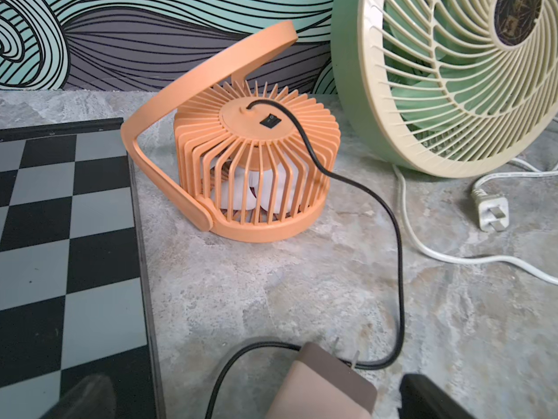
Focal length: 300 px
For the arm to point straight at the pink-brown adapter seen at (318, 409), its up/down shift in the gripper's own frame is 2 inches down.
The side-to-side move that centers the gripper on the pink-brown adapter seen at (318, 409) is 1 inch right.
